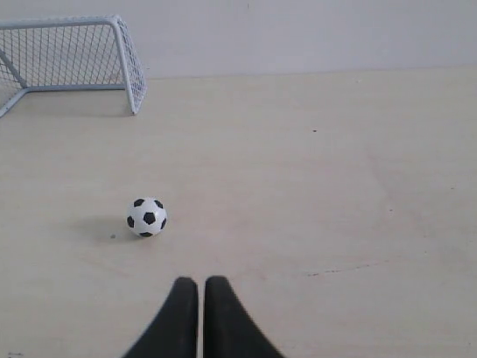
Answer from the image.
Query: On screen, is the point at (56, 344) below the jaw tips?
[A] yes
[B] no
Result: A
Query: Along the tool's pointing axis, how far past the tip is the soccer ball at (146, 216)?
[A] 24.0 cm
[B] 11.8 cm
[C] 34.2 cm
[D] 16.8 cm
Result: A
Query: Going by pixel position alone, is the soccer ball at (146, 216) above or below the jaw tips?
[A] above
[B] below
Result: A
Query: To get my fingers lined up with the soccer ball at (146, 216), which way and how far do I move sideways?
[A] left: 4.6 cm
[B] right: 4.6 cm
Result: A
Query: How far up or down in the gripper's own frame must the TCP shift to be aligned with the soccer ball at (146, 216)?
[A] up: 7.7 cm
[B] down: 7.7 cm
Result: B
